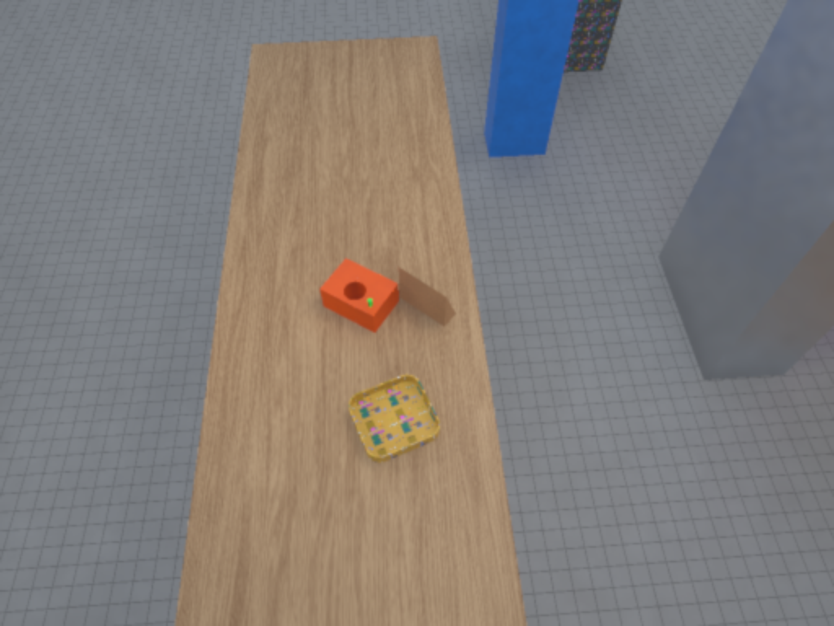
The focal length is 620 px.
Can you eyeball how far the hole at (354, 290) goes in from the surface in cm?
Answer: around 5 cm
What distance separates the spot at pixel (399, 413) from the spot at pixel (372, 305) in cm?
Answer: around 21 cm
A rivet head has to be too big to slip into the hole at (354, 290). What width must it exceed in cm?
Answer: around 5 cm
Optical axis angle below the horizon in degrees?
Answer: around 56°
